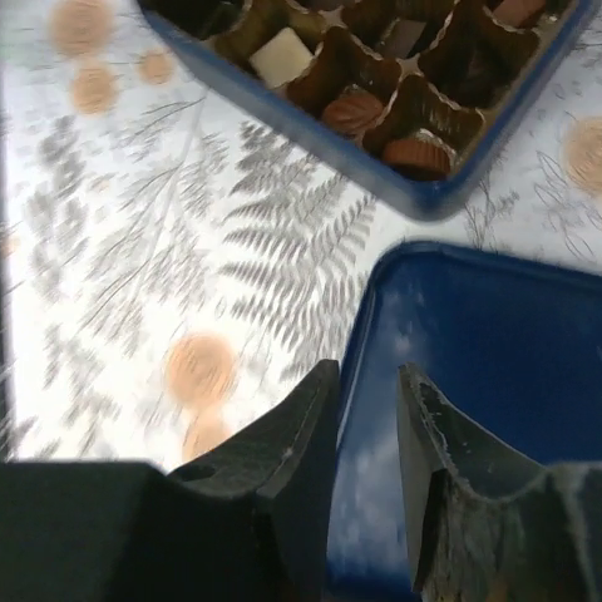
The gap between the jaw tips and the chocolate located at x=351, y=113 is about 17 centimetres.
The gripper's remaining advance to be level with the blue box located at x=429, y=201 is 10 centimetres.
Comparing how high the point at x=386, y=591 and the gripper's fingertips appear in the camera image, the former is lower.
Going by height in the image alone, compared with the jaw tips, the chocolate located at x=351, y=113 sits higher.
